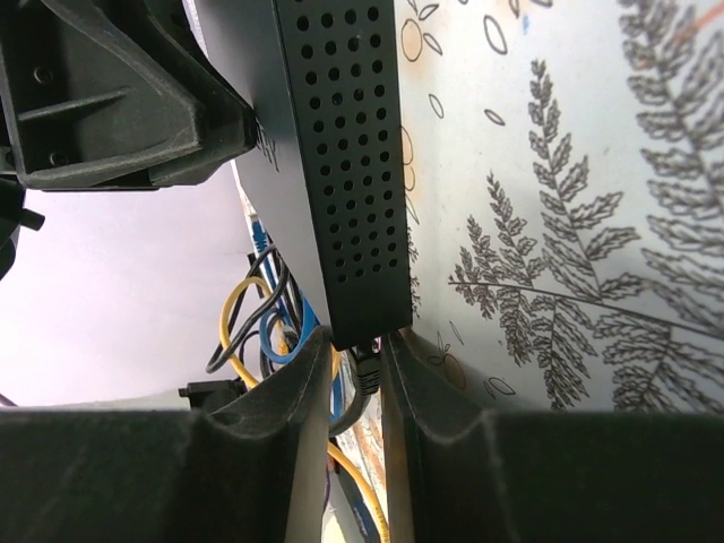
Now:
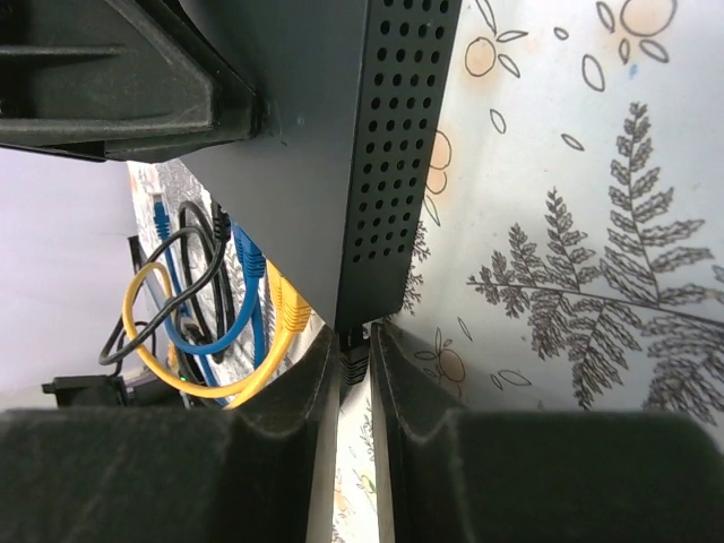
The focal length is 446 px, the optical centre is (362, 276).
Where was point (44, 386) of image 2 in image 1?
[180, 390]
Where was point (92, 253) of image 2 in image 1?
[220, 272]
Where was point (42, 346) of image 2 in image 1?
[189, 355]
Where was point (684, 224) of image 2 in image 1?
[605, 199]
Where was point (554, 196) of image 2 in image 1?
[492, 180]
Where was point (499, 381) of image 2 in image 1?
[491, 390]
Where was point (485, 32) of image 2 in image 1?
[409, 12]
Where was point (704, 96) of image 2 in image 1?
[591, 39]
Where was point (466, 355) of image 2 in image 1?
[462, 361]
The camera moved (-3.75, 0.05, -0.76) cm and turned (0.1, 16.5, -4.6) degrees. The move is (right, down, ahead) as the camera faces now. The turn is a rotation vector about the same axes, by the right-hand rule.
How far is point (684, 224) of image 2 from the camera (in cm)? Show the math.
Same point in image 1: (605, 199)
Lens distortion: small
With the camera's turn undone = (605, 199) rotated by (-0.1, -16.5, 4.6) degrees = (462, 221)
Disparity in x = 462 − 684 = -222 px
Pixels from centre = 462 − 362 = 100 px
Depth = (focal length × move right − pixels from centre × move ahead) / disparity = (446 × (-3.75) − 100 × (-0.76)) / (-222) = (-1672.5 − (-76)) / (-222) = -1596.5 / (-222) = 7.2 cm
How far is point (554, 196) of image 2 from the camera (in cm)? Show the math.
Same point in image 1: (492, 180)
Lens distortion: small
With the camera's turn undone = (492, 180) rotated by (-0.1, -16.5, 4.6) degrees = (367, 190)
Disparity in x = 367 − 554 = -187 px
Pixels from centre = 367 − 362 = 5 px
Depth = (focal length × move right − pixels from centre × move ahead) / disparity = (446 × (-3.75) − 5 × (-0.76)) / (-187) = (-1672.5 − (-3.8)) / (-187) = -1668.7 / (-187) = 8.9 cm
